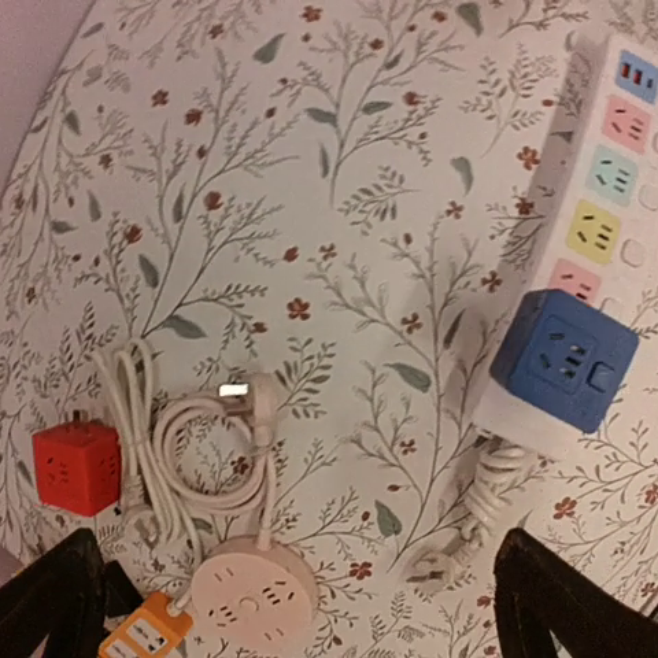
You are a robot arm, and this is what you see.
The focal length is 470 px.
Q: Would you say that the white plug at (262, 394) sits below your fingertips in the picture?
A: No.
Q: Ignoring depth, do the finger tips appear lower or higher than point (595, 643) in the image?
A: The finger tips are higher in the image.
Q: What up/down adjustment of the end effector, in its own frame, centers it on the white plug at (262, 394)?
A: Move 8.5 cm down.
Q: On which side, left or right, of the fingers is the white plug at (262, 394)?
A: Hmm, left.
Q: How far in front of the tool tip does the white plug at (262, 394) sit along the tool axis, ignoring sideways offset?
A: About 19.6 cm.
